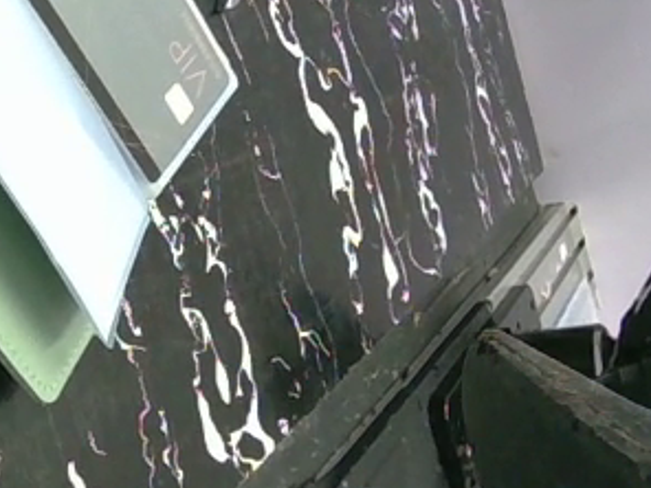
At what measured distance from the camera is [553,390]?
11.8 centimetres

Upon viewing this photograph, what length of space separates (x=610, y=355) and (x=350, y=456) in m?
0.187

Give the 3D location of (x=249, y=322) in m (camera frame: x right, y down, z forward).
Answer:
(-0.028, 0.028, 0.346)

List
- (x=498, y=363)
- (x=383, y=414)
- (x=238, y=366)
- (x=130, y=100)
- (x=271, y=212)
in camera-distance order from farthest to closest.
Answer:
(x=383, y=414) > (x=271, y=212) > (x=238, y=366) > (x=130, y=100) > (x=498, y=363)

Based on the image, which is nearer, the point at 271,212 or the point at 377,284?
the point at 271,212

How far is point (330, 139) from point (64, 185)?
0.724ft

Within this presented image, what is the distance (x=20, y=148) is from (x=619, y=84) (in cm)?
65.2

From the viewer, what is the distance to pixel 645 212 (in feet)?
2.640

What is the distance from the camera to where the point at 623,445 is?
99mm

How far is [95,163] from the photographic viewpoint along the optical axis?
0.251 m

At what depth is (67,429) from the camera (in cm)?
25.3

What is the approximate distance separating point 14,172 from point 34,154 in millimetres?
15

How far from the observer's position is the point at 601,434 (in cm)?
10.3

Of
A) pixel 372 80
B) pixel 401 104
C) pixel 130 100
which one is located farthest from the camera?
pixel 401 104

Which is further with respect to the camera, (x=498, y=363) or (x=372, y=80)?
(x=372, y=80)

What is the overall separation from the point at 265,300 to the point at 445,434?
174 millimetres

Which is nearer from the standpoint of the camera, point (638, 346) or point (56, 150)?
point (56, 150)

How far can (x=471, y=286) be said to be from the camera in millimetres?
580

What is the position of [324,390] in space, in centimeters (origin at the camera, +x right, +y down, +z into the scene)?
(-0.2, 5.9, 39.0)

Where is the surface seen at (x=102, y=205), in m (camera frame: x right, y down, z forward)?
(-0.059, -0.010, 0.247)

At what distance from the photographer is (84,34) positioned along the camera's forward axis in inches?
10.17

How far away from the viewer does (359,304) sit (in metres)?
0.433

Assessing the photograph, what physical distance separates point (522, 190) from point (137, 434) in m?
0.489
